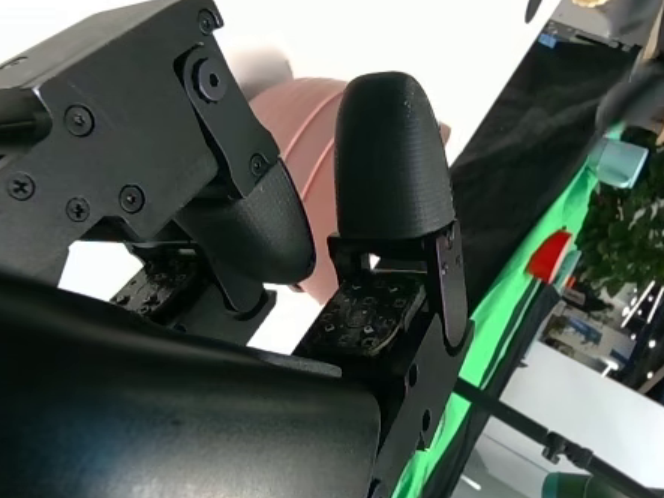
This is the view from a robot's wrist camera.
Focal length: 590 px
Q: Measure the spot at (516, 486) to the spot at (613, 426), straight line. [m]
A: 0.327 meters
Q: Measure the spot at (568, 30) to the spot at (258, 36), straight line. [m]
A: 0.919 meters
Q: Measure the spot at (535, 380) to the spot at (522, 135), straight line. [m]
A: 0.919 meters
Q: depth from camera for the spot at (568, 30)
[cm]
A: 105.5 centimeters
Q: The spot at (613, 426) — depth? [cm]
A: 159.0 centimeters
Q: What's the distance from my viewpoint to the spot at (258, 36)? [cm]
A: 32.4 centimeters
